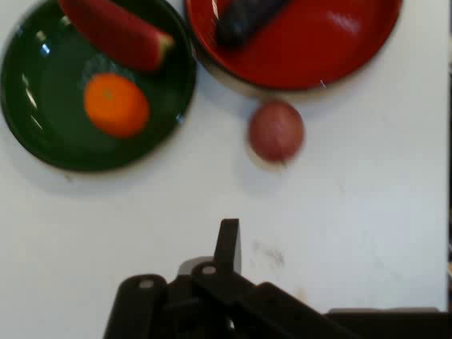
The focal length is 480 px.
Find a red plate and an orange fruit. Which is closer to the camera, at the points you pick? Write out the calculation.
Red plate: pixel (338, 21), depth ≈ 56.6 cm
Orange fruit: pixel (116, 106), depth ≈ 49.9 cm
Depths: 49.9 < 56.6
Closer: orange fruit
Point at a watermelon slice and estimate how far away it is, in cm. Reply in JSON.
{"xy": [125, 37], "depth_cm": 51.0}
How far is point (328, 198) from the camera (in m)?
0.515
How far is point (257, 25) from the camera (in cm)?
53.4
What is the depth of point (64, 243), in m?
0.521
